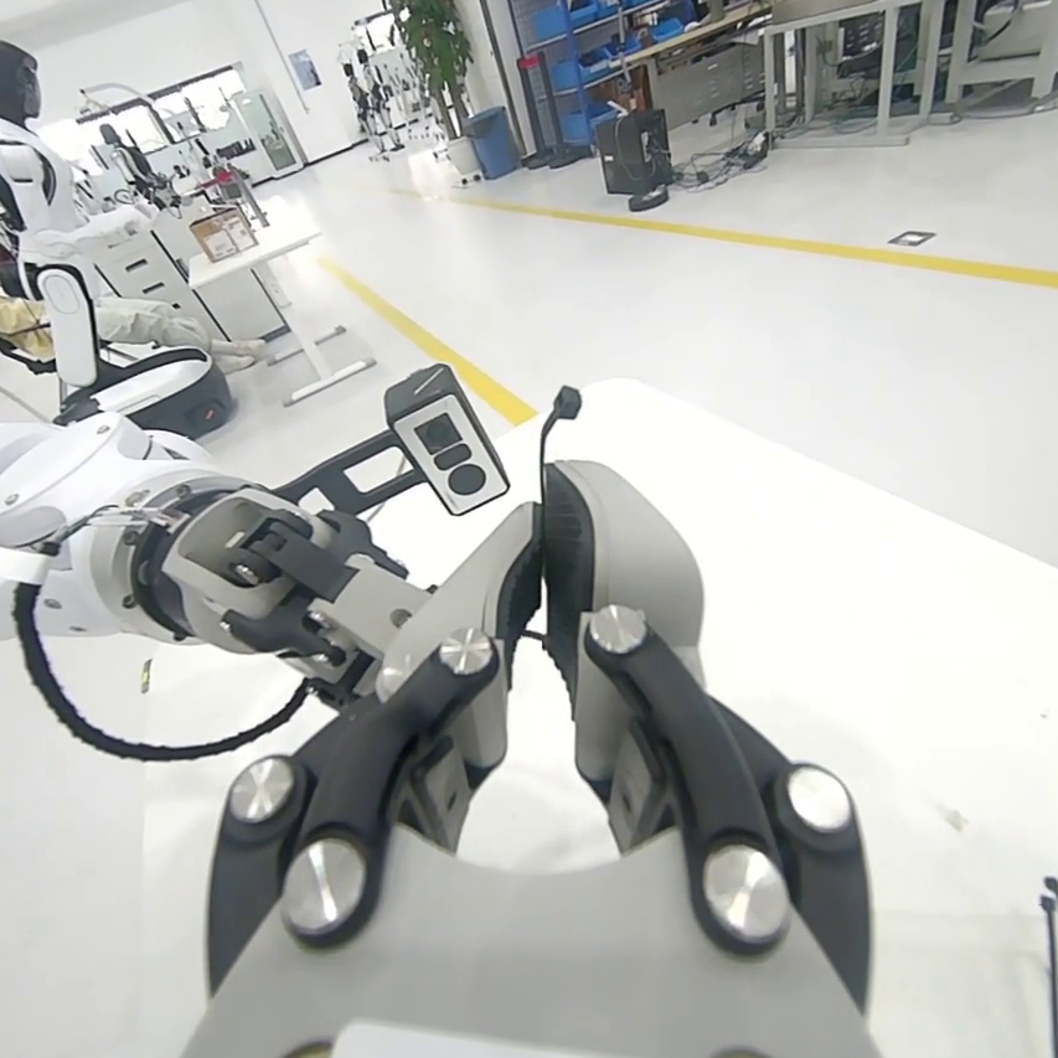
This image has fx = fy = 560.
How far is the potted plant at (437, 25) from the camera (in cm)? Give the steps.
Actual span ≈ 51.4 cm
Edges: (400, 42), (458, 16)
Apparent span = sqrt((458 - 400)^2 + (42 - 16)^2) = 64 px
Distance from the camera = focal length * actual span / apparent span = 560 * 51.4 / 64 = 449.8 cm
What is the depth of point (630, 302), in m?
2.455
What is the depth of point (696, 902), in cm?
5.5
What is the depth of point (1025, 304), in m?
1.643
